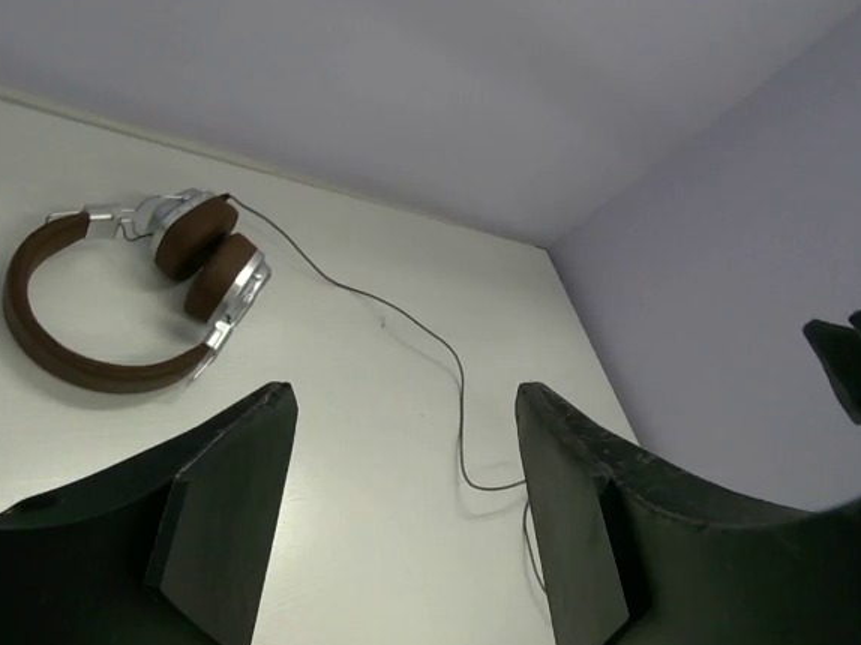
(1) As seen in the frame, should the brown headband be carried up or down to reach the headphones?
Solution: up
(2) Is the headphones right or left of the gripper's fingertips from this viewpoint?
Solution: left
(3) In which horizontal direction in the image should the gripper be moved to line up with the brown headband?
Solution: left
